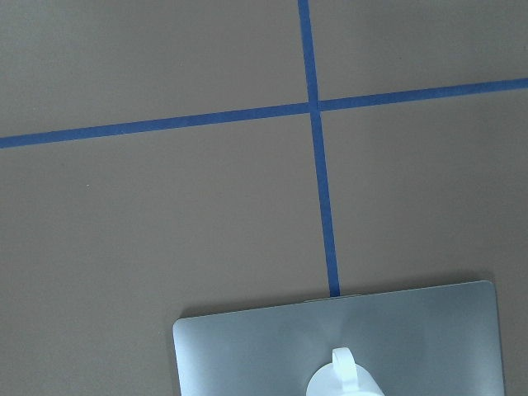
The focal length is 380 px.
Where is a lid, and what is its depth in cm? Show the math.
Pixel: (248, 351)
Opposite edges: (177, 367), (499, 337)
Apparent span = sqrt((499 - 177)^2 + (367 - 337)^2) = 323 px
Physical span: about 30.6 cm
Depth = focal length * physical span / apparent span = 380 * 30.6 / 323 = 36.0 cm
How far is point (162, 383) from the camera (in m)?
0.372
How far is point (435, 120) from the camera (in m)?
0.365
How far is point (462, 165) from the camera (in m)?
0.367
